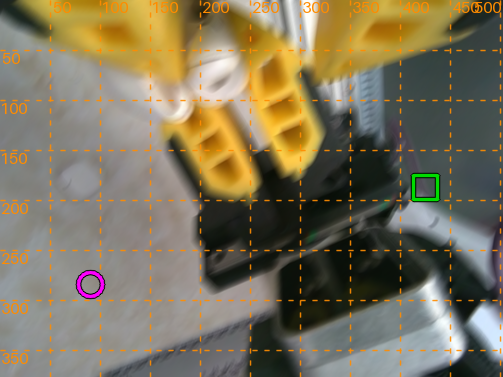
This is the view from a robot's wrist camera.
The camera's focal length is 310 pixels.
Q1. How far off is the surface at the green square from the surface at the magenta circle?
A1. 61.1 centimetres

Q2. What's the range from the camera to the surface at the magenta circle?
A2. 49.6 centimetres

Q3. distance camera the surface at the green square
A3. 58.7 centimetres

